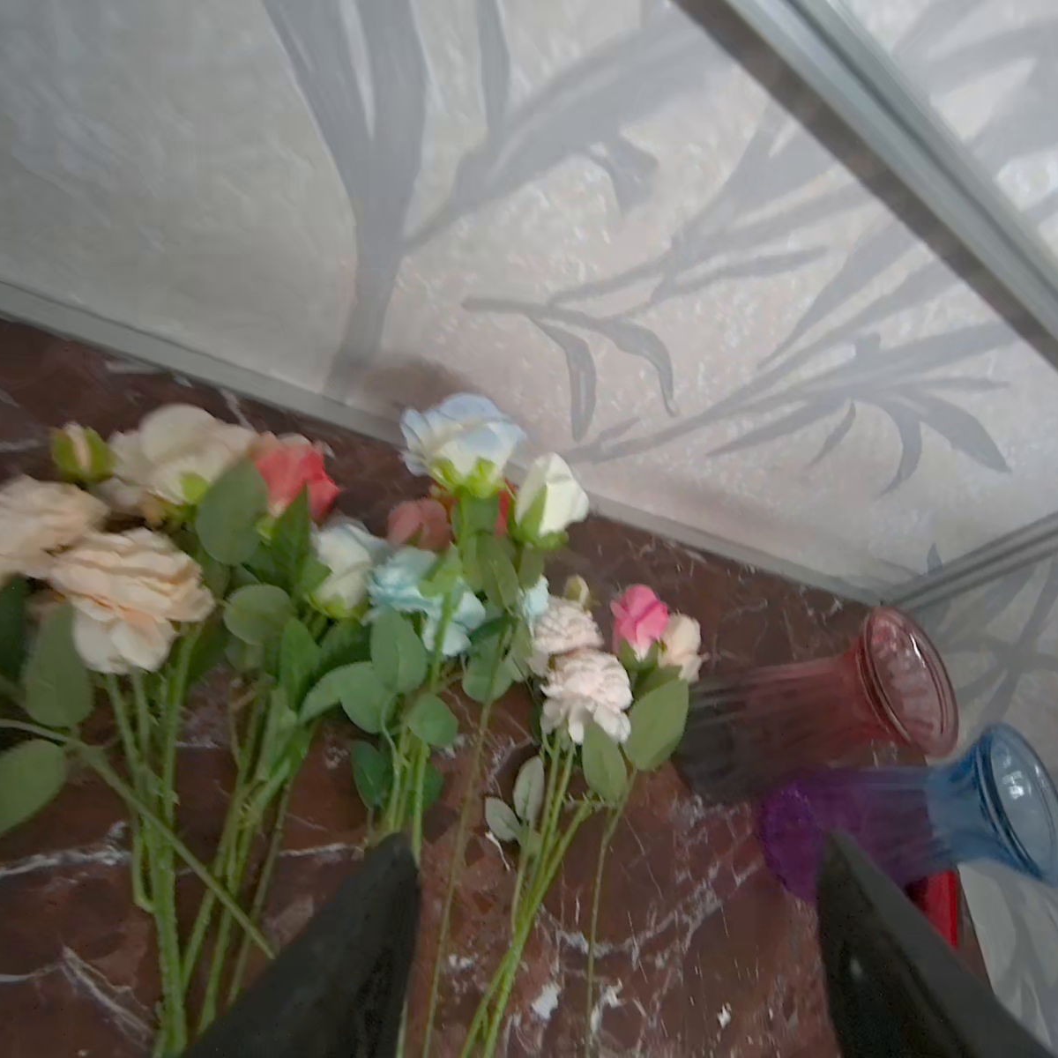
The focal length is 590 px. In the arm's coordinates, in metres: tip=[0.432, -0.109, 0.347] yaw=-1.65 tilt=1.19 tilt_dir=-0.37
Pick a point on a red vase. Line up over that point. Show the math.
Red vase: pixel (779, 721)
Going straight down, the gripper lands at: (245, 955)
Offset right in the image ~ 0.307 m
Offset up in the image ~ 0.140 m
Image right, in the arm's axes = (cos(yaw), sin(yaw)) = (cos(-1.65), sin(-1.65)) = (-0.079, -0.997)
Image up, in the arm's axes = (-sin(yaw), cos(yaw)) = (0.997, -0.079)
Move = offset right * image right + offset up * image up = 0.307 * (-0.079, -0.997) + 0.140 * (0.997, -0.079) = (0.115, -0.317) m
Goal = tip + move = (0.432, -0.109) + (0.115, -0.317) = (0.547, -0.426) m
Length of the move = sqrt(0.115**2 + (-0.317)**2) = 0.337 m
Lined up already (within 0.02 m)? 0.337 >= 0.02, so no
